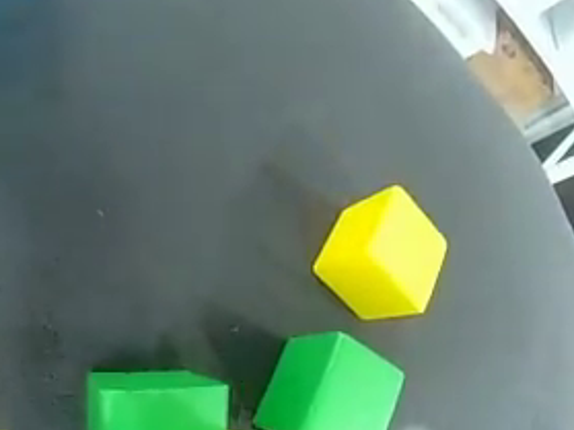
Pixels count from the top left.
The estimated distance from the surface at (91, 120) to the surface at (200, 3) is seventy-five millimetres.
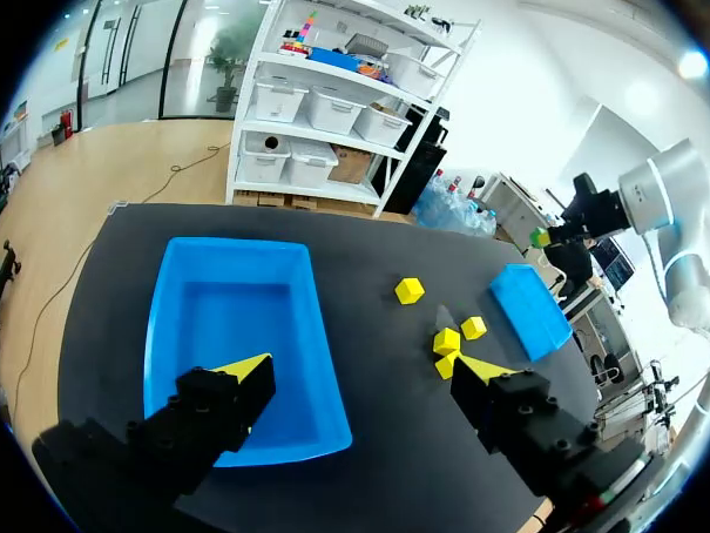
The estimated distance from the yellow cubes near (410, 289) to the surface at (261, 152) is one thousand three hundred twenty-two millimetres.
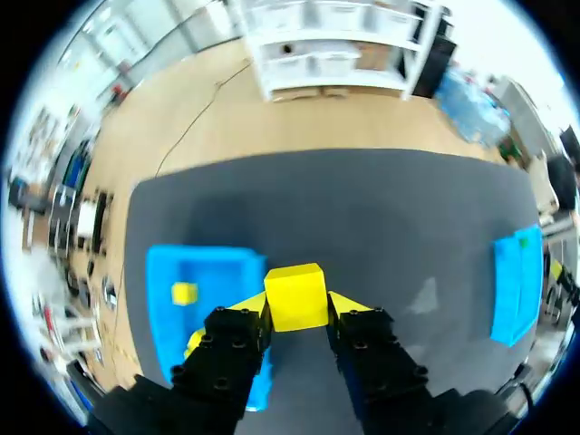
The estimated distance from the table near (362, 207) to the yellow cube near (295, 290) is one hundred ninety-six millimetres.
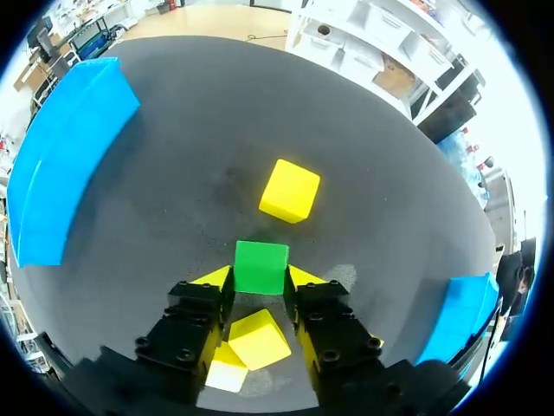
The estimated distance from the green cube near (261, 266) to the yellow cube near (290, 191) is forty-six millimetres.
